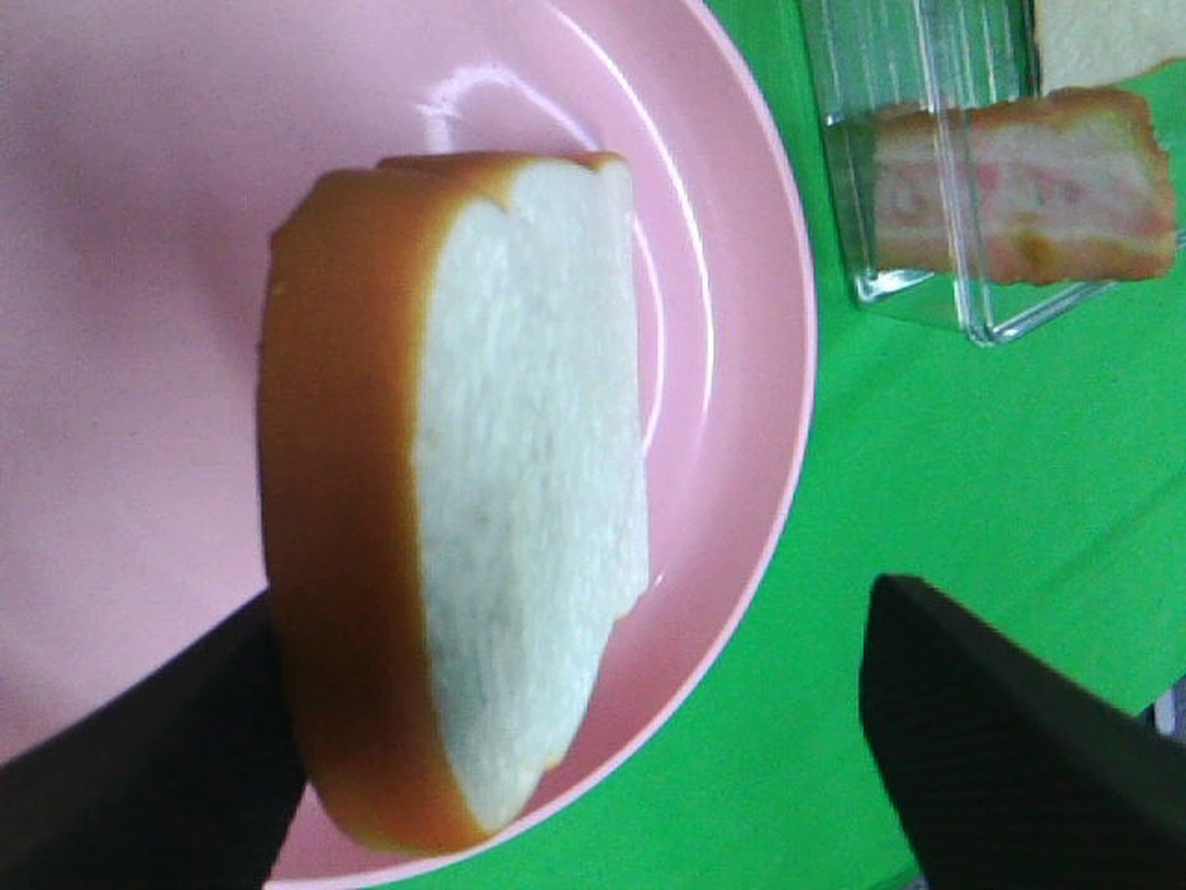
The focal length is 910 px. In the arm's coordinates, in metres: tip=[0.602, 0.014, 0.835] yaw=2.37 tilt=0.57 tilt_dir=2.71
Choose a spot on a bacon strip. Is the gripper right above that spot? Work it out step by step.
Bacon strip: pixel (1072, 167)
Spot straight below the gripper: (351, 477)
Offset right in the picture ≈ 0.141 m
Offset up in the picture ≈ 0.070 m
Picture right, in the arm's axes = (cos(yaw), sin(yaw)) = (cos(2.37), sin(2.37)) = (-0.717, 0.697)
Picture up, in the arm's axes = (-sin(yaw), cos(yaw)) = (-0.697, -0.717)
Move = offset right × picture right + offset up × picture up = 0.141 × (-0.717, 0.697) + 0.070 × (-0.697, -0.717) = (-0.150, 0.048) m
Target = tip + move = (0.602, 0.014) + (-0.150, 0.048) = (0.452, 0.062) m
Length of the move = √((-0.150)² + 0.048²) = 0.157 m
Lined up (within 0.02 m)? 0.157 ≥ 0.02, so no
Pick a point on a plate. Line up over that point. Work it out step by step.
Plate: pixel (167, 130)
Spot straight below the gripper: (351, 477)
Offset right in the picture ≈ -0.032 m
Offset up in the picture ≈ 0.070 m
Picture right, in the arm's axes = (cos(yaw), sin(yaw)) = (cos(2.37), sin(2.37)) = (-0.717, 0.697)
Picture up, in the arm's axes = (-sin(yaw), cos(yaw)) = (-0.697, -0.717)
Move = offset right × picture right + offset up × picture up = -0.032 × (-0.717, 0.697) + 0.070 × (-0.697, -0.717) = (-0.026, -0.072) m
Target = tip + move = (0.602, 0.014) + (-0.026, -0.072) = (0.576, -0.058) m
Length of the move = √((-0.026)² + (-0.072)²) = 0.077 m
Lined up to begin with (within 0.02 m)? 0.077 ≥ 0.02, so no
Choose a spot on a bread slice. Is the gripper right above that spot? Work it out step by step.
Bread slice: pixel (1094, 41)
Spot straight below the gripper: (351, 477)
Offset right in the picture ≈ 0.236 m
Offset up in the picture ≈ 0.116 m
Picture right, in the arm's axes = (cos(yaw), sin(yaw)) = (cos(2.37), sin(2.37)) = (-0.717, 0.697)
Picture up, in the arm's axes = (-sin(yaw), cos(yaw)) = (-0.697, -0.717)
Move = offset right × picture right + offset up × picture up = 0.236 × (-0.717, 0.697) + 0.116 × (-0.697, -0.717) = (-0.250, 0.081) m
Target = tip + move = (0.602, 0.014) + (-0.250, 0.081) = (0.352, 0.095) m
Length of the move = √((-0.250)² + 0.081²) = 0.263 m
Lined up (within 0.02 m)? 0.263 ≥ 0.02, so no
